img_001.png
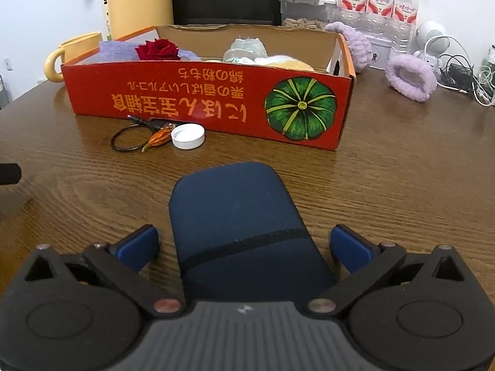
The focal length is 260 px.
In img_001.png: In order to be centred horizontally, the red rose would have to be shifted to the right.
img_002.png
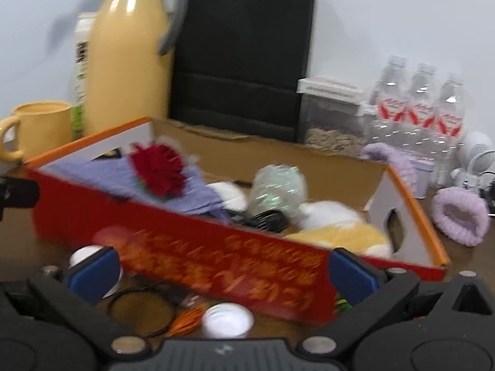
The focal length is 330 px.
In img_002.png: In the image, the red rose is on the left.
